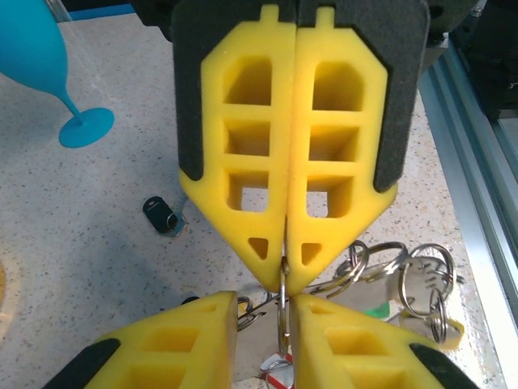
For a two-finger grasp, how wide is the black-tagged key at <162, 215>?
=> Best guess: 0.023 m.
